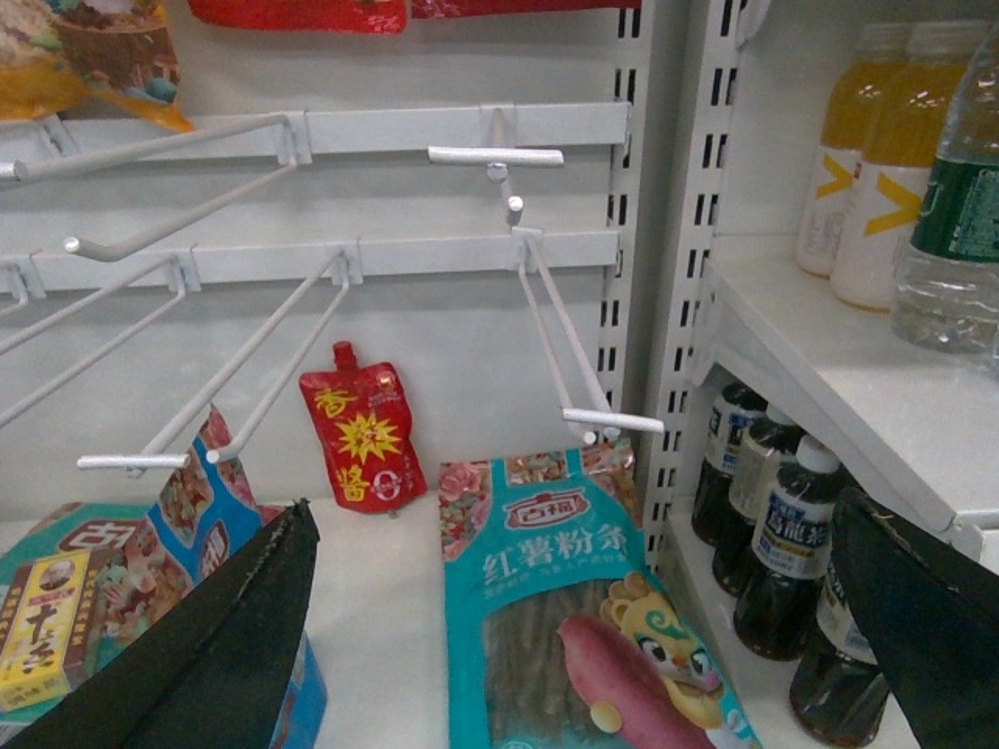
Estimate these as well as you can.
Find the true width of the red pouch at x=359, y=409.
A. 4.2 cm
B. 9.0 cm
B
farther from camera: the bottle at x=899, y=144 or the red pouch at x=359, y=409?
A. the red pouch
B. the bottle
A
